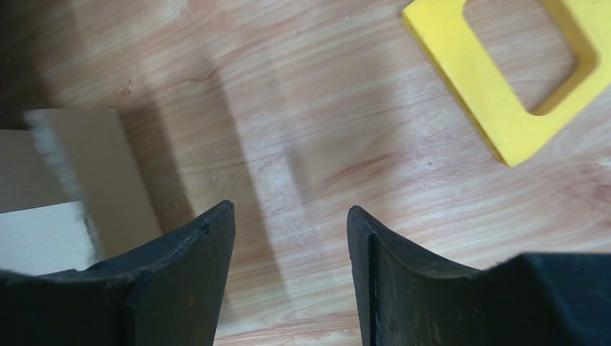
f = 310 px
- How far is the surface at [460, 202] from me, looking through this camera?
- 0.177 metres
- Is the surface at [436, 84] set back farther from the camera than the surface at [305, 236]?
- No
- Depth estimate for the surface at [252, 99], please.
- 0.190 metres
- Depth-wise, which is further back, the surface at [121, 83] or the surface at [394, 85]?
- The surface at [121, 83]
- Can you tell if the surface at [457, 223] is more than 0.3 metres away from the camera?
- No
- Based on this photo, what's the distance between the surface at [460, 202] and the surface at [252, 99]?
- 0.137 metres
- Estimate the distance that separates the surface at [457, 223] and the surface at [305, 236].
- 0.093 metres
